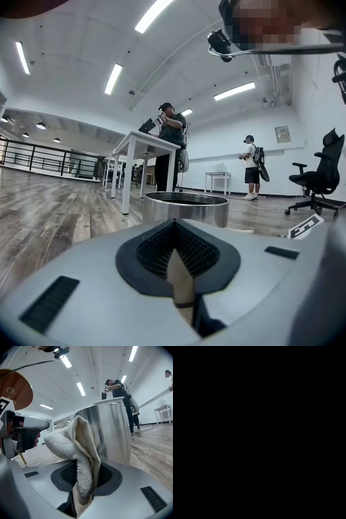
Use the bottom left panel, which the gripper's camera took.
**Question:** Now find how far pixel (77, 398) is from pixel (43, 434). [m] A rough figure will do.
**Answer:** Looks like 4.7 meters.

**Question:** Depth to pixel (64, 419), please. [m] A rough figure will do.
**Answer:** Looks like 5.2 meters.

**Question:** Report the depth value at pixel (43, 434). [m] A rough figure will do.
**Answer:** 3.8 meters or so.

